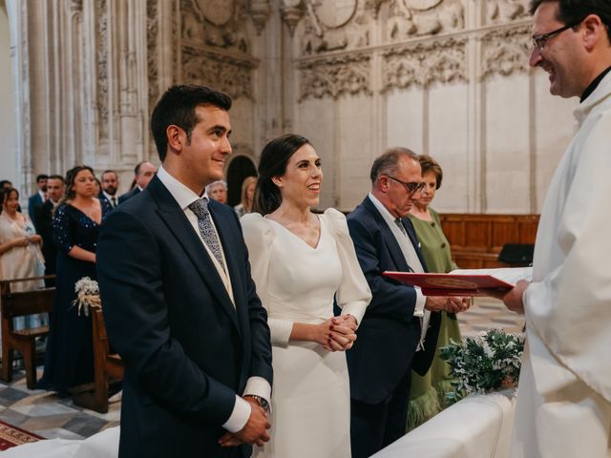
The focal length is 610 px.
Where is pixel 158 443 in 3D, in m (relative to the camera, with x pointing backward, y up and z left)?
(-1.62, -0.57, 0.39)

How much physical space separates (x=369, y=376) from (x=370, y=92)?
991 cm

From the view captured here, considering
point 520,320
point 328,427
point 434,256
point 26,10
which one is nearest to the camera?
point 328,427

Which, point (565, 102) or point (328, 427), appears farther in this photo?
point (565, 102)

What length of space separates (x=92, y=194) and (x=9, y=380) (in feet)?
5.90

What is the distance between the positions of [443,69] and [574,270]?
10429 mm

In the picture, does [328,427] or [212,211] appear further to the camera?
[328,427]

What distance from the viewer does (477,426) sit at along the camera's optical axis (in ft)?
6.98

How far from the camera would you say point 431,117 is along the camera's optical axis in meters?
11.3

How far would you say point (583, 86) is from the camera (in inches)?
58.3

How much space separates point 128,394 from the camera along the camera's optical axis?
1.69 m

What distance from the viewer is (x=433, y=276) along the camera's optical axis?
5.56 ft

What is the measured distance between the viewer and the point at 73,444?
10.5ft

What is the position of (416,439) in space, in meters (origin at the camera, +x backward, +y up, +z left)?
(-1.97, -0.68, -0.36)

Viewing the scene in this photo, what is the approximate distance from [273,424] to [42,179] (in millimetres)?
7595

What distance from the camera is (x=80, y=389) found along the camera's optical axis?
478 centimetres

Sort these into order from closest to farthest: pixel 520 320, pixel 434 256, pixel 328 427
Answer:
pixel 328 427 < pixel 434 256 < pixel 520 320

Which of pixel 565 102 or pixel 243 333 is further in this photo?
pixel 565 102

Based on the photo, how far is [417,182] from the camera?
3.00 meters

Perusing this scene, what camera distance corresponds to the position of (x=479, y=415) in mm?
2193

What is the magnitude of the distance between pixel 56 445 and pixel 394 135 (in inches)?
377

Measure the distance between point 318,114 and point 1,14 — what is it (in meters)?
6.73

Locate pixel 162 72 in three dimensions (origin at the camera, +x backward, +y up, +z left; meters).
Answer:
(-10.52, 2.73, 2.48)
